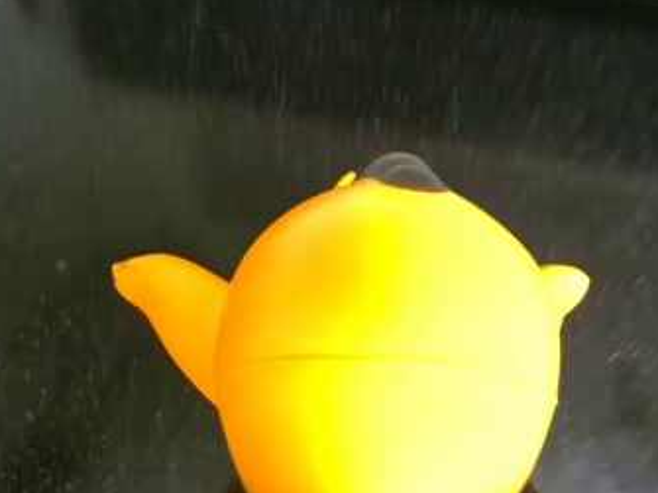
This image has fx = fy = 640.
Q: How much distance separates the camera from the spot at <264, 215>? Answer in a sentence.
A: Relative to the camera, the spot at <264, 215> sits at a depth of 29.4 cm.
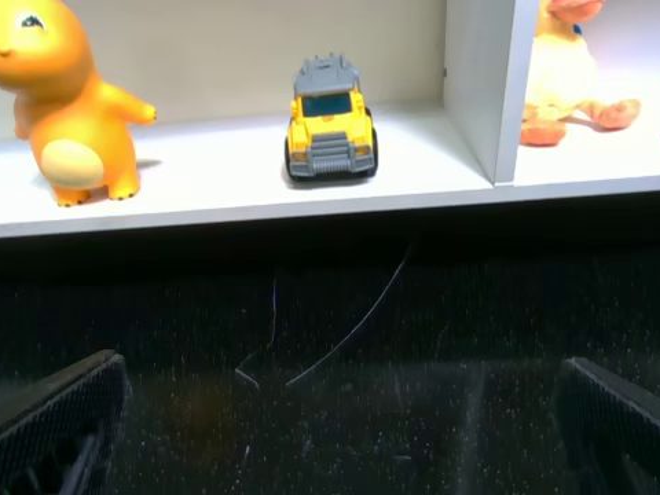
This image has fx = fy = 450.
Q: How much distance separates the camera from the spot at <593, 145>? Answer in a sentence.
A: Relative to the camera, the spot at <593, 145> sits at a depth of 33.1 cm.
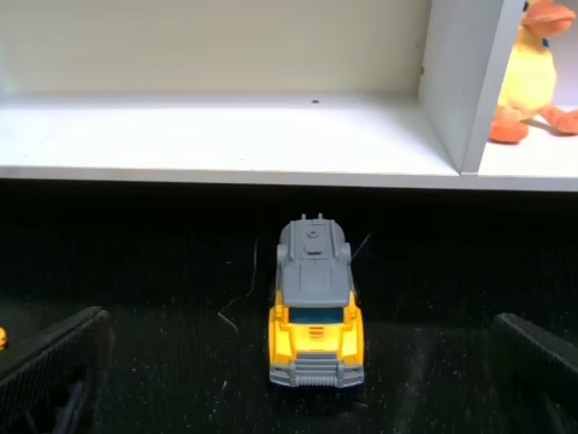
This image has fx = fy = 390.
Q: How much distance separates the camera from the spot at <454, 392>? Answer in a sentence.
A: Relative to the camera, the spot at <454, 392> sits at a depth of 25.0 cm.
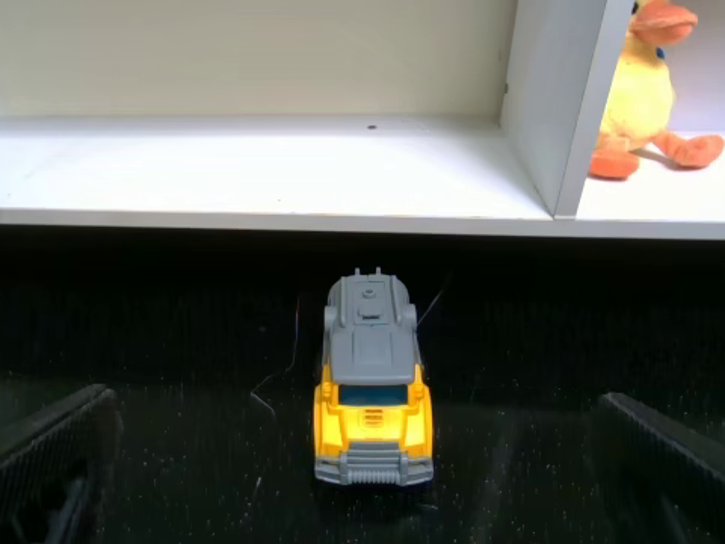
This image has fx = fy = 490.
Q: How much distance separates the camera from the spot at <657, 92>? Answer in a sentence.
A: Relative to the camera, the spot at <657, 92> sits at a depth of 35.2 cm.
